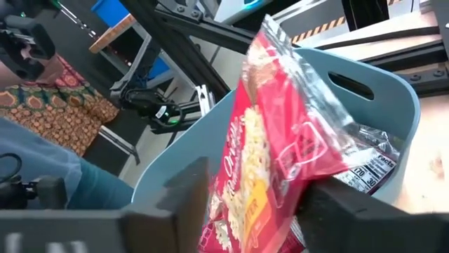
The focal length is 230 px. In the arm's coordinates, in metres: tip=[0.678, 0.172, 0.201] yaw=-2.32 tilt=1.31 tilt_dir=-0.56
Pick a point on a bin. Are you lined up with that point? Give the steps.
Bin: at (389, 112)
Spot straight below the gripper: (247, 166)
Gap right in the picture ≈ 0.094 m
Gap up in the picture ≈ 0.091 m
Picture right, in the arm's axes = (cos(yaw), sin(yaw)) = (cos(-2.32), sin(-2.32)) = (-0.681, -0.732)
Picture up, in the arm's axes = (-sin(yaw), cos(yaw)) = (0.732, -0.681)
Move = gap right * picture right + gap up * picture up = 0.094 * (-0.681, -0.732) + 0.091 * (0.732, -0.681) = (0.003, -0.131) m
New position = tip + move = (0.678, 0.172) + (0.003, -0.131) = (0.681, 0.041) m
Distance to move = sqrt(0.003^2 + (-0.131)^2) = 0.131 m
Lined up (within 0.02 m)? 0.131 >= 0.02, so no
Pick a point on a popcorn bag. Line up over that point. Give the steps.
Popcorn bag: at (290, 147)
Spot straight below the gripper: (247, 166)
Gap right in the picture ≈ 0.025 m
Gap up in the picture ≈ -0.012 m (measured parallel to the ground, though from here the point appears above the landing spot)
Picture right, in the arm's axes = (cos(yaw), sin(yaw)) = (cos(-2.32), sin(-2.32)) = (-0.681, -0.732)
Picture up, in the arm's axes = (-sin(yaw), cos(yaw)) = (0.732, -0.681)
Move = gap right * picture right + gap up * picture up = 0.025 * (-0.681, -0.732) + (-0.012) * (0.732, -0.681) = (-0.026, -0.010) m
New position = tip + move = (0.678, 0.172) + (-0.026, -0.010) = (0.652, 0.162) m
Distance to move = sqrt((-0.026)^2 + (-0.010)^2) = 0.028 m
Lined up already (within 0.02 m)? 0.028 >= 0.02, so no
